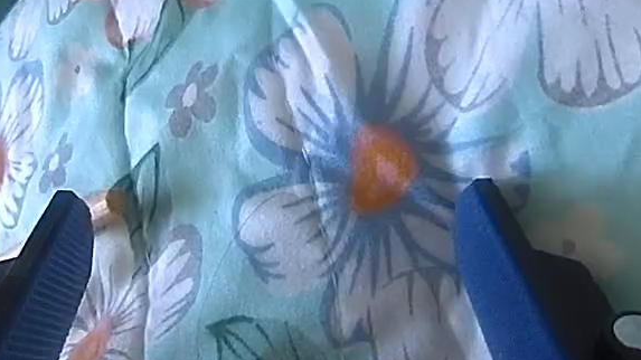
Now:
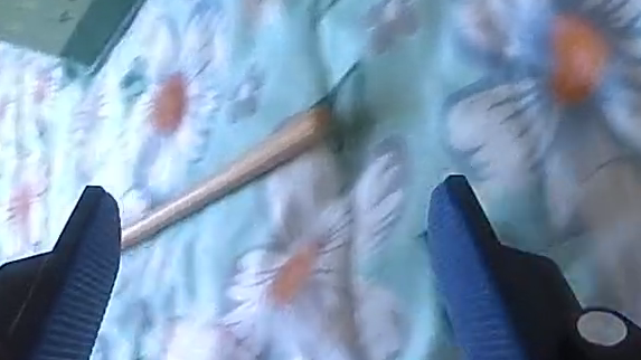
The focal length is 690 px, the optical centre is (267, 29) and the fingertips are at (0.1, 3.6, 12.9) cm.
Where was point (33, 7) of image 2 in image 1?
out of view
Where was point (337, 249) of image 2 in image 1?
[129, 332]
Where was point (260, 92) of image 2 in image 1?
[68, 164]
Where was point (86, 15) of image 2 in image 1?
out of view
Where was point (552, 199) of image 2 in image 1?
[342, 305]
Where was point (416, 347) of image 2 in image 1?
out of view
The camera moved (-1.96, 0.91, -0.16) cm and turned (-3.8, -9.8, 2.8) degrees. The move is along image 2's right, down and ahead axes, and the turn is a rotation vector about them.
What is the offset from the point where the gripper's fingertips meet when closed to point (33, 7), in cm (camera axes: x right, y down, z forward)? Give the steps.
In image 1: out of view, so can't triangulate
Depth by eye ~ 30.4 cm
Right of the camera ~ -10.8 cm
Down from the camera ~ -1.0 cm
From the fingertips = (right, down, depth) - fingertips = (-10.8, -1.0, 30.4) - (0.1, 3.6, 12.9) = (-10.9, -4.6, 17.5) cm
Between the fingers? no
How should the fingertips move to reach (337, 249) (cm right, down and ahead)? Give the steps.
In image 1: (129, 332)
Lens distortion: too large to triangulate
Depth by eye ~ 15.7 cm
Right of the camera ~ 1.7 cm
Down from the camera ~ 5.2 cm
From the fingertips = (right, down, depth) - fingertips = (1.7, 5.2, 15.7) - (0.1, 3.6, 12.9) = (1.6, 1.6, 2.8) cm
Between the fingers? no
